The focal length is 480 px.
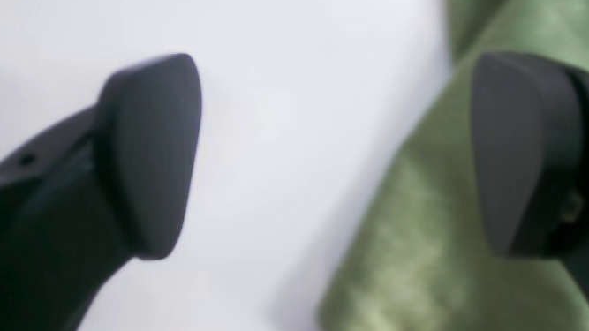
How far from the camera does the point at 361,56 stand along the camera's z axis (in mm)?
181

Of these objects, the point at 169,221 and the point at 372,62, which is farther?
the point at 372,62

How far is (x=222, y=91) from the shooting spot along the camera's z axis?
0.607ft

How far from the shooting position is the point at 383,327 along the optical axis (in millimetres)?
170

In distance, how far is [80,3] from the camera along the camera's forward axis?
0.191 metres

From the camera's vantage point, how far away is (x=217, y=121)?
0.185 meters

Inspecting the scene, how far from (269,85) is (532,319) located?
125 millimetres

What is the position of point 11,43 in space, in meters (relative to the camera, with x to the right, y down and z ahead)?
(-0.108, -0.048, 0.194)

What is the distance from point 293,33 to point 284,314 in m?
0.105

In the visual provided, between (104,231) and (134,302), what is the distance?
112mm

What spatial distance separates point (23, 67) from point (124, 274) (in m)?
0.088

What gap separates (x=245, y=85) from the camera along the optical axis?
18.4 cm

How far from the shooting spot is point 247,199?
0.604 ft

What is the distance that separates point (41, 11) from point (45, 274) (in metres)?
0.155

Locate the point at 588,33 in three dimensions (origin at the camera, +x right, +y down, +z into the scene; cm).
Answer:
(10.8, -4.8, 16.1)

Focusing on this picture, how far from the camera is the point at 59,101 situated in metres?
0.191

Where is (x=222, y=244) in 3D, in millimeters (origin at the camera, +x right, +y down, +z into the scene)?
(-25, 28, 185)

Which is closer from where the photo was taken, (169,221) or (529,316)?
(169,221)

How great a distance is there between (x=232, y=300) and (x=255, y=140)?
0.192 ft

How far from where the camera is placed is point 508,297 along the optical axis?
16.4 centimetres
